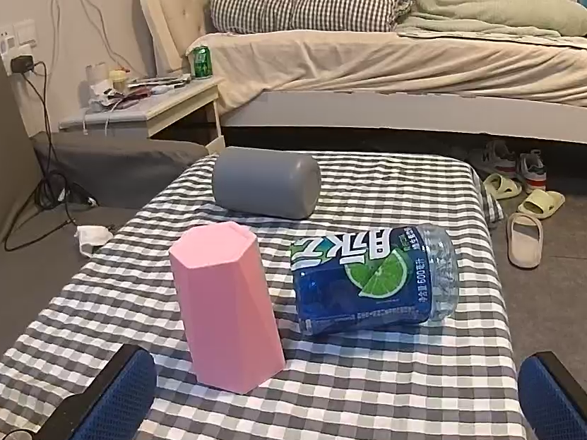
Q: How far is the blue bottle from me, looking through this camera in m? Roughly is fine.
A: The depth is 0.28 meters.
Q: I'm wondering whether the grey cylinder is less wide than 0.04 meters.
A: no
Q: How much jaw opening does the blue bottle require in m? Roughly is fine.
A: I'd put it at 0.07 meters.
